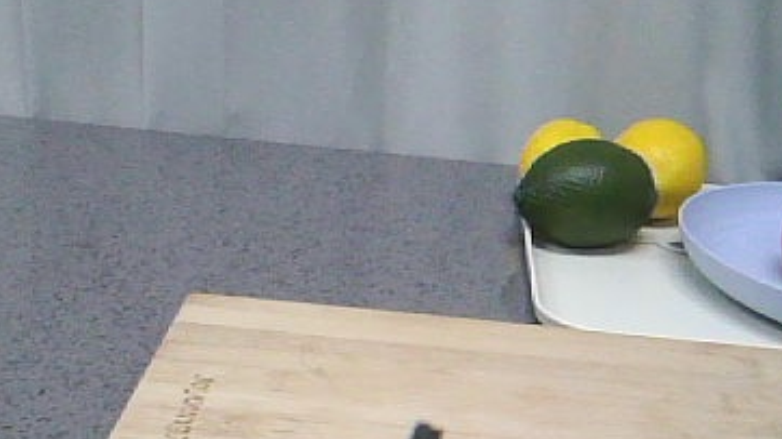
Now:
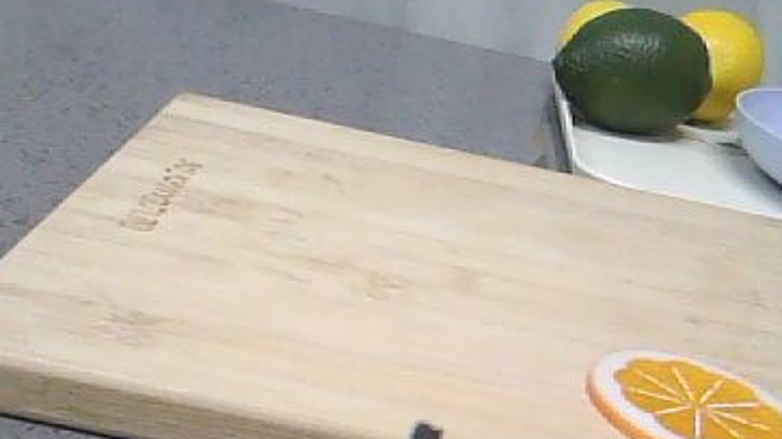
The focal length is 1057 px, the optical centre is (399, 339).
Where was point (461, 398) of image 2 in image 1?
out of view
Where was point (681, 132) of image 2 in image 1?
[637, 237]
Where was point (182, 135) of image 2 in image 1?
[194, 345]
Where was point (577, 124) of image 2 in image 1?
[541, 247]
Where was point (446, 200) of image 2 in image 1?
[421, 378]
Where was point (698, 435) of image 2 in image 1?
out of view
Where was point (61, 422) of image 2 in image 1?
out of view
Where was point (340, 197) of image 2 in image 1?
[331, 394]
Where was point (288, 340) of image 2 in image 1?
out of view
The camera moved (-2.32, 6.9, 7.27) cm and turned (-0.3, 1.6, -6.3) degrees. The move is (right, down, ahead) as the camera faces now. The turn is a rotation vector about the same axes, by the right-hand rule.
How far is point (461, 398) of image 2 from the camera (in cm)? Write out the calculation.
Match in image 1: out of view, so can't triangulate
Depth by eye ~ 27.6 cm
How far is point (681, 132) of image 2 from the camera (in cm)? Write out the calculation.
Match in image 1: (637, 237)
Lens distortion: small
Without the rotation = (637, 237) rotated by (0.3, -1.6, 6.3) degrees = (616, 257)
Disparity in y = 257 - 132 = 125 px
Pixels from centre = 257 - 339 = -82 px
Depth = (focal length * move down - pixels from centre * move ahead) / disparity = (1057 * 6.9 - (-82) * 7.27) / 125 = (7293.3 - (-596.14)) / 125 = 7889.44 / 125 = 63.1 cm
